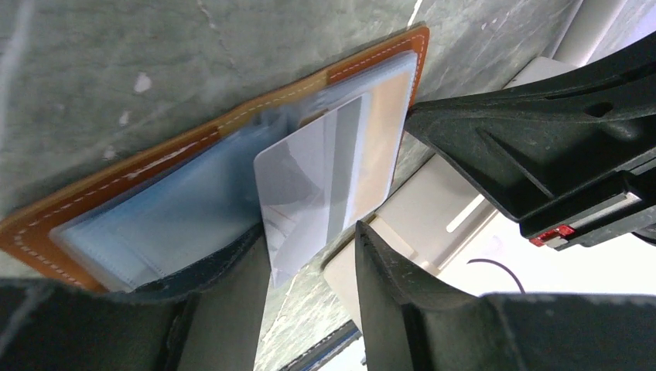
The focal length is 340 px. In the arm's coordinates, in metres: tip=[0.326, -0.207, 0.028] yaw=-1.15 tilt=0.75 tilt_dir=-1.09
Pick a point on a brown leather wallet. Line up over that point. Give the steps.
Brown leather wallet: at (25, 241)
Going straight down, the gripper lands at: (304, 217)
Error right in the picture ≈ -0.079 m
Error up in the picture ≈ 0.051 m, after correcting for the viewing angle (in raw pixels, the point is below the landing spot)
Picture right, in the arm's axes = (cos(yaw), sin(yaw)) = (cos(-1.15), sin(-1.15)) = (0.408, -0.913)
Picture up, in the arm's axes = (-sin(yaw), cos(yaw)) = (0.913, 0.408)
Move = error right × picture right + error up × picture up = -0.079 × (0.408, -0.913) + 0.051 × (0.913, 0.408) = (0.014, 0.093) m
Target = tip + move = (0.326, -0.207) + (0.014, 0.093) = (0.340, -0.114) m
Distance to move = √(0.014² + 0.093²) = 0.094 m
Already lined up (within 0.02 m)? 0.094 ≥ 0.02, so no
